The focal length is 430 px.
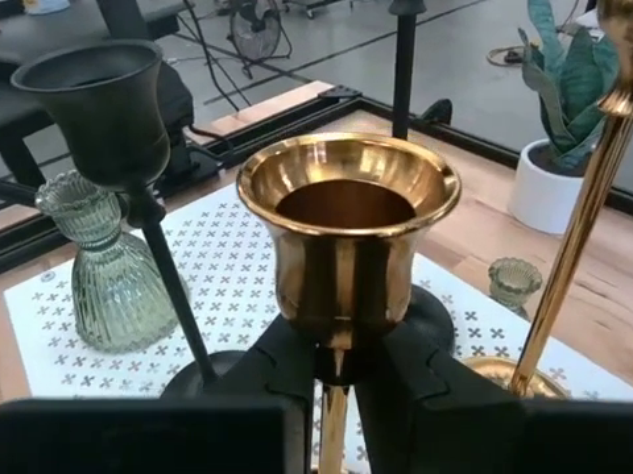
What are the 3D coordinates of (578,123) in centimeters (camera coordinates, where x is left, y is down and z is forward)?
(-26.5, -11.6, 44.9)

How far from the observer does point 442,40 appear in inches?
150.43

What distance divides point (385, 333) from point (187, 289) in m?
0.22

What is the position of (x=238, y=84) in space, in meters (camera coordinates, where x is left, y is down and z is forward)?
(0.635, -1.227, 3.427)

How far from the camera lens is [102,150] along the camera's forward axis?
9.7 centimetres

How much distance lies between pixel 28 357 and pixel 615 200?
0.62 m

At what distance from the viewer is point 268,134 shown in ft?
2.44

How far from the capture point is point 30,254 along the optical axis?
549mm

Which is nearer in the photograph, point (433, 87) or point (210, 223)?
point (210, 223)

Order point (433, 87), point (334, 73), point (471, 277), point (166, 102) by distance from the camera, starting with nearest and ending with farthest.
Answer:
point (471, 277) < point (166, 102) < point (433, 87) < point (334, 73)

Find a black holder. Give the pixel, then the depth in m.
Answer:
(114, 105), 0.091 m

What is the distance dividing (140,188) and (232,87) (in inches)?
139.92

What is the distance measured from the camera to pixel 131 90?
0.304ft

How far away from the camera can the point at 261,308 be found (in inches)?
10.12

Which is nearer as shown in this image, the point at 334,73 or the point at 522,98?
the point at 522,98

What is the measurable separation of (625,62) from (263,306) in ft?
0.68

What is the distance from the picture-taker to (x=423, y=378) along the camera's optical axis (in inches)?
2.52

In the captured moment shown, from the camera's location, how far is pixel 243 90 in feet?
10.94
